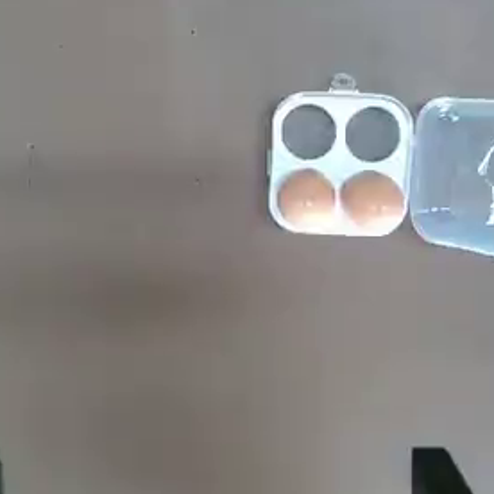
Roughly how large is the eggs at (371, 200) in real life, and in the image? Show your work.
Real size: about 4.7 cm
Endpoints: (354, 178), (393, 229)
Apparent size = sqrt((393 - 354)^2 + (229 - 178)^2) = 64 px
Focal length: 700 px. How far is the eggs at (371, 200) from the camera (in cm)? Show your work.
Distance from the camera = focal length * real size / apparent size = 700 * 4.7 / 64 = 51.4 cm
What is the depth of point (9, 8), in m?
0.538
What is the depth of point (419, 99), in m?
0.533
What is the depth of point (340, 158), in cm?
51.5
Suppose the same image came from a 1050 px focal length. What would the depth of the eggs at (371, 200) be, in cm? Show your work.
Distance from the camera = focal length * real size / apparent size = 1050 * 4.7 / 64 = 77.1 cm
